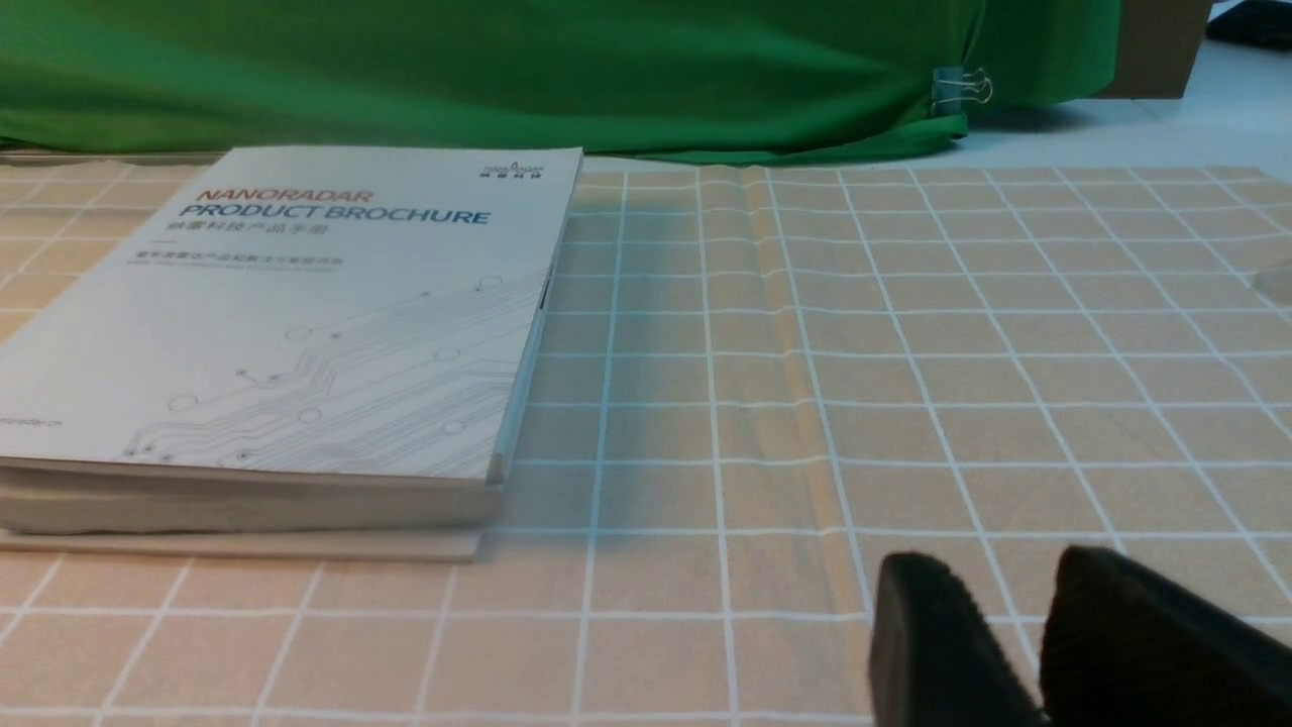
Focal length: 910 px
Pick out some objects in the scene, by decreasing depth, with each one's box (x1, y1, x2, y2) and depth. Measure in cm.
brown cardboard box: [1098, 0, 1213, 99], 58.6 cm
green cloth: [0, 0, 1118, 165], 56.6 cm
black binder clip: [931, 67, 994, 117], 55.0 cm
green cloth: [965, 0, 1121, 107], 54.7 cm

